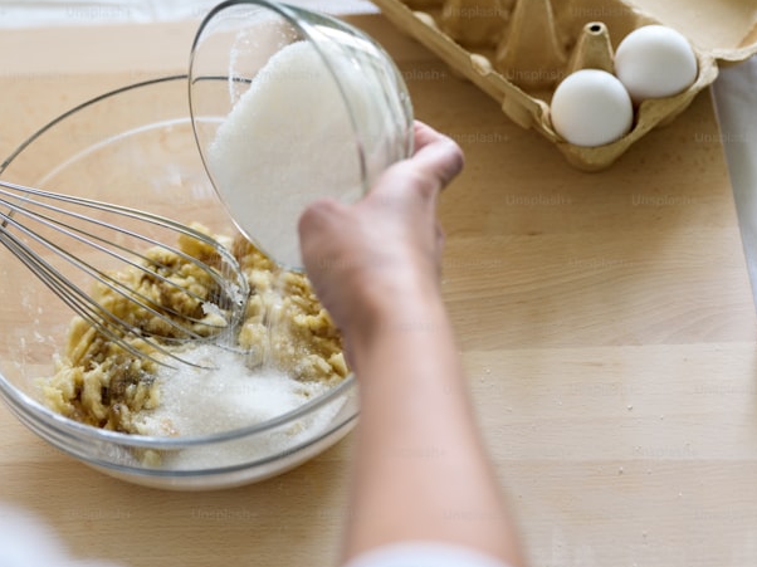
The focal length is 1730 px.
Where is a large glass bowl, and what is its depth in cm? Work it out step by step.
Location: (39, 321)
Edge pixels: (50, 125), (201, 487)
Span in the image = sqrt((201 - 50)**2 + (487 - 125)**2) = 392 px
Actual span ~ 19.8 cm
Distance from the camera = focal length * actual span / span in the image = 1730 * 19.8 / 392 = 87.4 cm
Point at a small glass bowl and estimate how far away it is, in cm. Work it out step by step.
Location: (292, 120)
Edge pixels: (272, 1), (299, 268)
Span in the image = sqrt((299 - 272)**2 + (268 - 1)**2) = 268 px
Actual span ~ 11.3 cm
Distance from the camera = focal length * actual span / span in the image = 1730 * 11.3 / 268 = 72.9 cm
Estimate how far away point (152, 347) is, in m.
0.832
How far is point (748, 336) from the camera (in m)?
0.849
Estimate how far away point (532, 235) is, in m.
0.897
